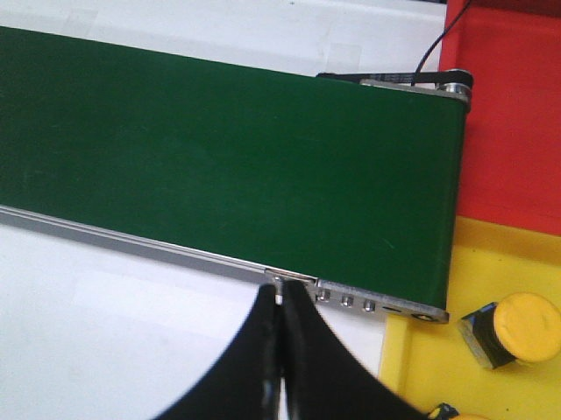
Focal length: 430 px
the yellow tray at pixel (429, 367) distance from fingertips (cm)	23
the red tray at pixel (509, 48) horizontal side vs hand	right
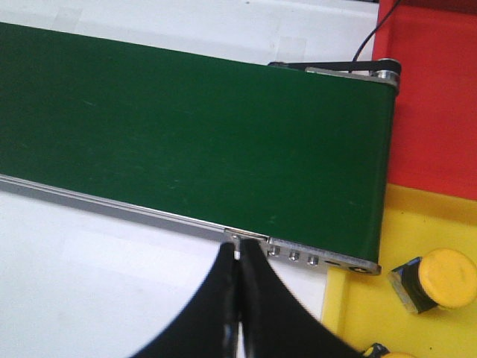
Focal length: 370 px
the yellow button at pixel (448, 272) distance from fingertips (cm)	19
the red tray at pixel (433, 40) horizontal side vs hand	right
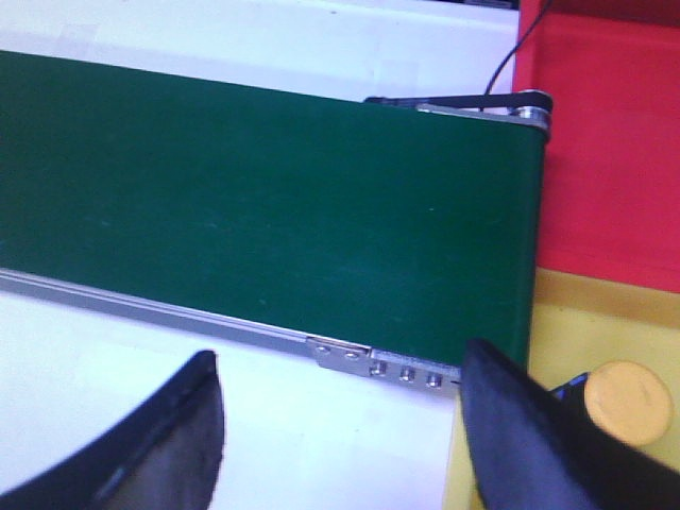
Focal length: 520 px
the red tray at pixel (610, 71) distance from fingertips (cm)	39
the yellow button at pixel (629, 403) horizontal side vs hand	right
